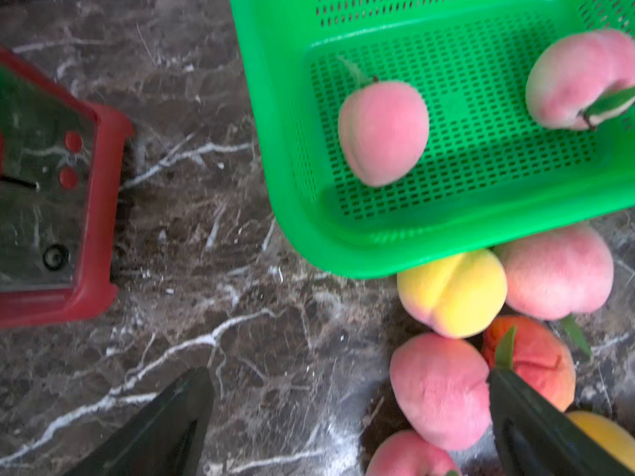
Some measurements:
[request] How far is the leaf at (572,328) from where the picture was taken, in cm? No need to be exact. Say it as you would aloud.
[reply] Twenty-three centimetres.
[request] Looking at the picture, what's the actual width of the pink leafed peach at (592,64), in cm? No need to be exact. Say it as you would aloud.
[reply] Six centimetres.
[request] I'd like the distance from the camera to the green basket at (452,29). (in cm) No need to be exact. Say it as you would aloud.
[reply] Thirty-one centimetres.
